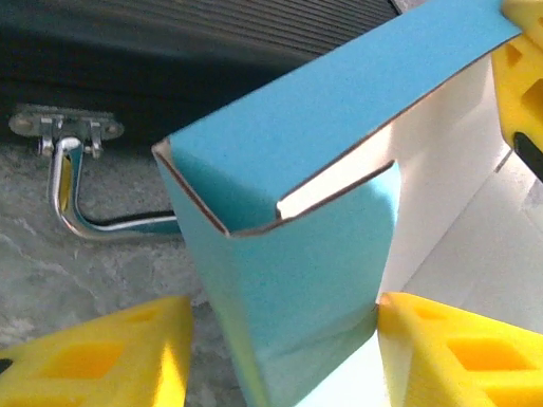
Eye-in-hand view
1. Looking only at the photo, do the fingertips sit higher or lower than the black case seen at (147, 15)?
Lower.
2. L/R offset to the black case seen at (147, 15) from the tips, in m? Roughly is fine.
Left 0.05 m.
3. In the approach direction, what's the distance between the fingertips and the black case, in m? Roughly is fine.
0.08 m.
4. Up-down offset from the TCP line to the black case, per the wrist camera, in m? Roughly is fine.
Up 0.06 m.
